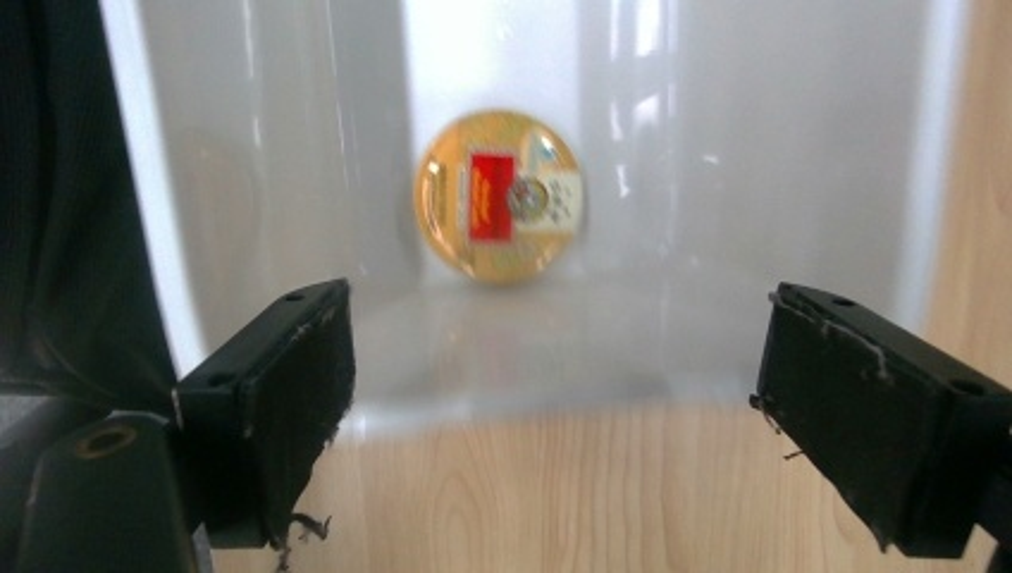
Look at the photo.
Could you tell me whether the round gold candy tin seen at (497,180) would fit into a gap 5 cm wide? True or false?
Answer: False
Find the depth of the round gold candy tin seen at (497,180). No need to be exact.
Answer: 22 cm
